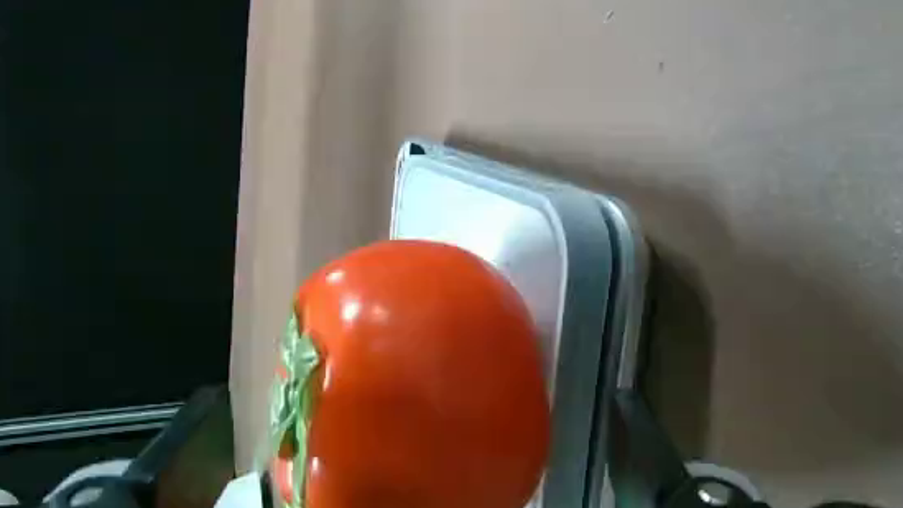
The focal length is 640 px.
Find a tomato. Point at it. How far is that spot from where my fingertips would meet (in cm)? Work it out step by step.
Where the fingertips would meet: at (424, 393), depth ≈ 15.6 cm
Tomato: at (418, 454), depth ≈ 13.6 cm
Ahead = object depth − fingertip depth = 13.6 − 15.6 = -2.0 cm
Right of the fingertips ≈ 0.0 cm
Down from the fingertips ≈ 0.6 cm
Total distance = √(ahead² + right² + down²) = √((-2.0)² + 0.0² + 0.6²) = 2.1 cm
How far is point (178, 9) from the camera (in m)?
1.21
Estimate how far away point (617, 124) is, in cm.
20.7
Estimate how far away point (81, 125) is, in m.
1.16
